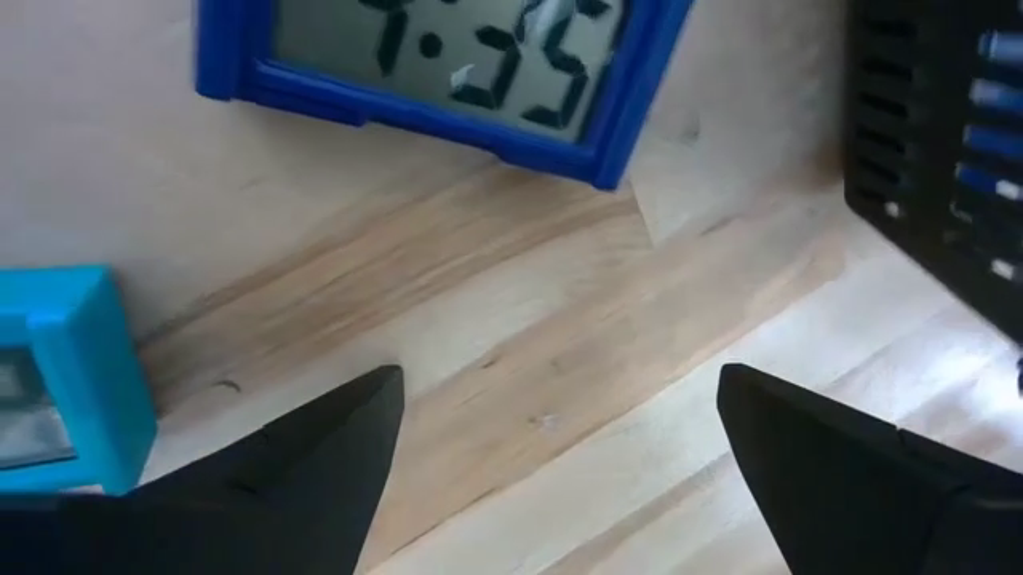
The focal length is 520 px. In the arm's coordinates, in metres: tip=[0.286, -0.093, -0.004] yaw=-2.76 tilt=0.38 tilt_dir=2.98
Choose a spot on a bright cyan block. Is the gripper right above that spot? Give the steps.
Bright cyan block: at (58, 376)
Where the gripper would land: (544, 351)
Gap right in the picture ≈ -0.080 m
Gap up in the picture ≈ 0.026 m, ignoring height (the point only appears below the landing spot because of the viewpoint)
Picture right, in the arm's axes = (cos(yaw), sin(yaw)) = (cos(-2.76), sin(-2.76)) = (-0.928, -0.372)
Picture up, in the arm's axes = (-sin(yaw), cos(yaw)) = (0.372, -0.928)
Move = gap right × picture right + gap up × picture up = -0.080 × (-0.928, -0.372) + 0.026 × (0.372, -0.928) = (0.084, 0.006) m
Goal = tip + move = (0.286, -0.093) + (0.084, 0.006) = (0.370, -0.087) m
Length of the move = √(0.084² + 0.006²) = 0.084 m
Lined up (within 0.02 m)? 0.084 ≥ 0.02, so no
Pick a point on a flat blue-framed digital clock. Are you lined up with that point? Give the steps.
Flat blue-framed digital clock: at (448, 72)
Where the gripper would land: (544, 351)
Gap right in the picture ≈ -0.020 m
Gap up in the picture ≈ 0.062 m
Picture right, in the arm's axes = (cos(yaw), sin(yaw)) = (cos(-2.76), sin(-2.76)) = (-0.928, -0.372)
Picture up, in the arm's axes = (-sin(yaw), cos(yaw)) = (0.372, -0.928)
Move = gap right × picture right + gap up × picture up = -0.020 × (-0.928, -0.372) + 0.062 × (0.372, -0.928) = (0.042, -0.050) m
Goal = tip + move = (0.286, -0.093) + (0.042, -0.050) = (0.328, -0.143) m
Length of the move = √(0.042² + (-0.050)²) = 0.065 m
Lined up (within 0.02 m)? 0.065 ≥ 0.02, so no
